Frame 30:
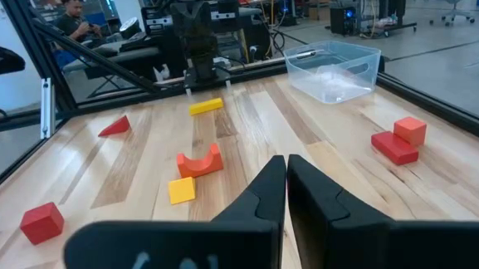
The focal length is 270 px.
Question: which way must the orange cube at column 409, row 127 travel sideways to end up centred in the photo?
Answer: left

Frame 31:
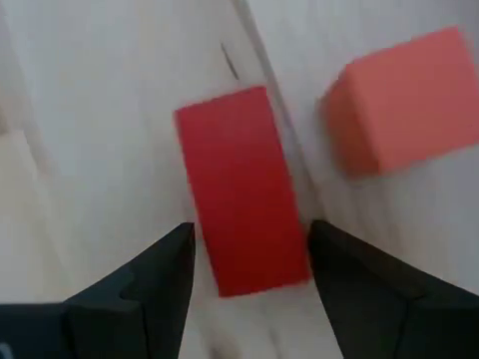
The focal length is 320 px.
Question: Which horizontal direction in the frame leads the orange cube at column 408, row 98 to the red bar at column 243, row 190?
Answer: left

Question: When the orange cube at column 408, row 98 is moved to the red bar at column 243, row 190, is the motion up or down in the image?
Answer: down

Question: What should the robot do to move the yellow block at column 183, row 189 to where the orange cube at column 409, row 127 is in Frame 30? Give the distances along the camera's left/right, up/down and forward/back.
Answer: 0.308 m to the right, then 0.080 m up, then 0.019 m forward

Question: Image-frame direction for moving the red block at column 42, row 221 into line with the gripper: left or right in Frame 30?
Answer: right

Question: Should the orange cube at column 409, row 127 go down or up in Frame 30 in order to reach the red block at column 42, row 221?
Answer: down

